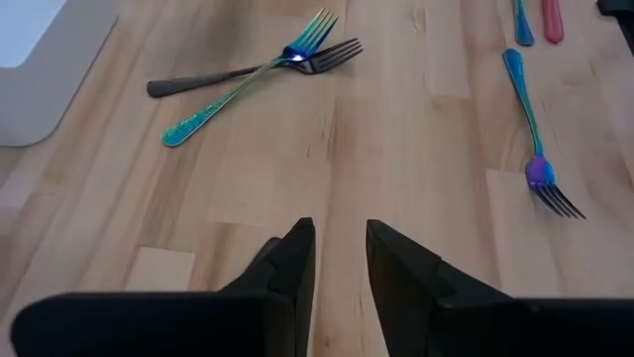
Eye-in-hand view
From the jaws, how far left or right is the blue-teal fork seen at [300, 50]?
That's 2.9 cm to the left.

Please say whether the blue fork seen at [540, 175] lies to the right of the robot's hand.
yes

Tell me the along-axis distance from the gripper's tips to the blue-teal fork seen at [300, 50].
24.6 cm along the approach axis.

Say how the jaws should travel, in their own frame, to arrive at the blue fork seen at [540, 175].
It's 18.0 cm to the right, 3.2 cm down and 16.4 cm forward in the gripper's frame.

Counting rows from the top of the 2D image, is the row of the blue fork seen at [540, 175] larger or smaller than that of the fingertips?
The row number is smaller for the blue fork seen at [540, 175].

